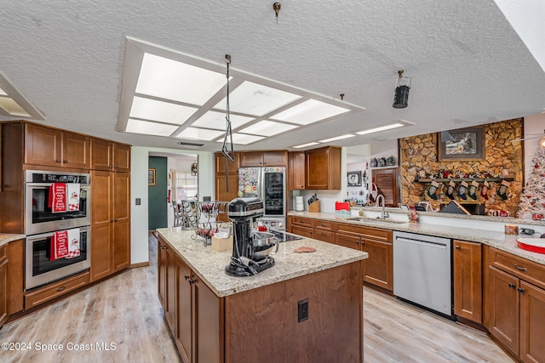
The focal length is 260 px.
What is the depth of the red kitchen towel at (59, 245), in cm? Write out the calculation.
Edge pixels: (59, 231), (58, 259)
True size ~ 31.8 cm
Size in the image = sqrt((59 - 58)**2 + (259 - 231)**2) = 28 px
Depth = focal length * true size / size in the image = 260 * 31.8 / 28 = 295.3 cm
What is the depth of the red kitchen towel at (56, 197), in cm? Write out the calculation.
Edge pixels: (57, 182), (57, 213)
True size ~ 33.8 cm
Size in the image = 213 - 182 = 31 px
Depth = focal length * true size / size in the image = 260 * 33.8 / 31 = 283.5 cm
